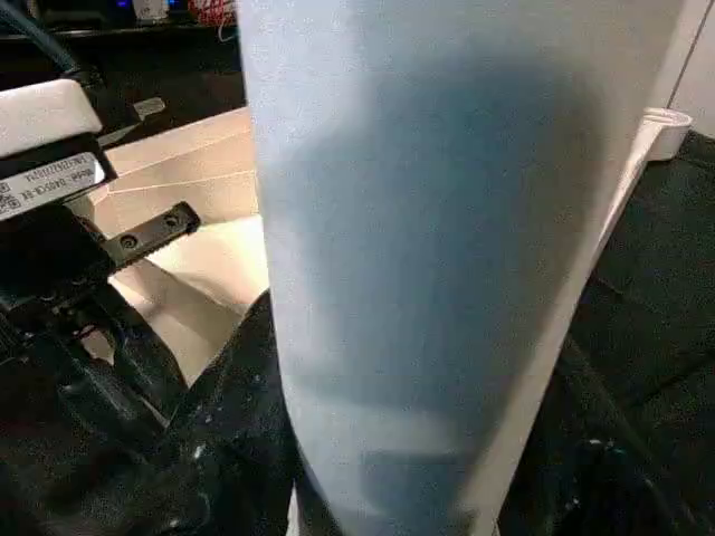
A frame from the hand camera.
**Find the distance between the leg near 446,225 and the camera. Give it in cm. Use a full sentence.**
In camera coordinates, the leg near 446,225 has a depth of 4.7 centimeters.

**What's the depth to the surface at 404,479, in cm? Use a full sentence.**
The surface at 404,479 appears at a camera distance of 6.5 centimeters.

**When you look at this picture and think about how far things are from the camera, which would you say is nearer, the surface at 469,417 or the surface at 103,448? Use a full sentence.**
Comparing the surface at 469,417 and the surface at 103,448, the smaller distance from the camera belongs to the surface at 469,417.

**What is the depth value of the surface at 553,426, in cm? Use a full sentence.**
The surface at 553,426 appears at a camera distance of 6.9 centimeters.

